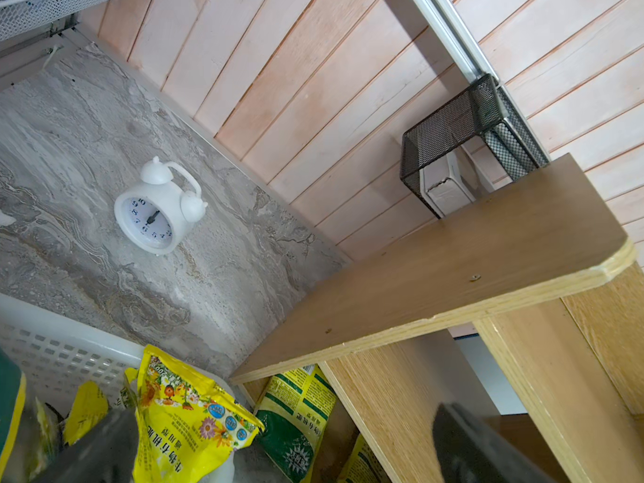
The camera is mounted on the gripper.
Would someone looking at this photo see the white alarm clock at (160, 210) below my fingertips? No.
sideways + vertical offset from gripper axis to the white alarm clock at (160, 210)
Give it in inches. Move 5.9in to the left and 2.2in down.
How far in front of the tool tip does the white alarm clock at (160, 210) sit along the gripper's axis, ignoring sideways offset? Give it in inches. 11.2in or so.
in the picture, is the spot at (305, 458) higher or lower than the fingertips In the picture, the spot at (305, 458) appears lower than the fingertips.
